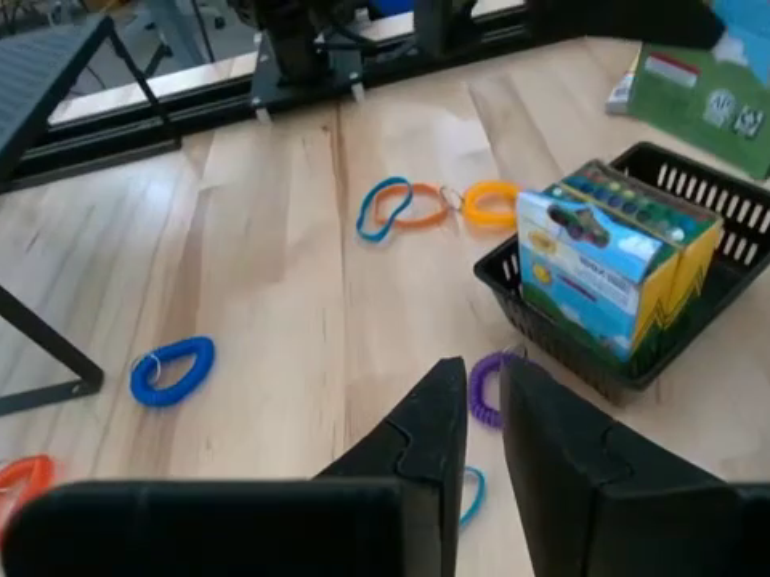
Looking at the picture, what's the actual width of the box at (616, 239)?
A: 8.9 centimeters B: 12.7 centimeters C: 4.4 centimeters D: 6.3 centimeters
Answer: A
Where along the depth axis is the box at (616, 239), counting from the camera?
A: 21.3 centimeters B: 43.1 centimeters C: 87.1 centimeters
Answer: A
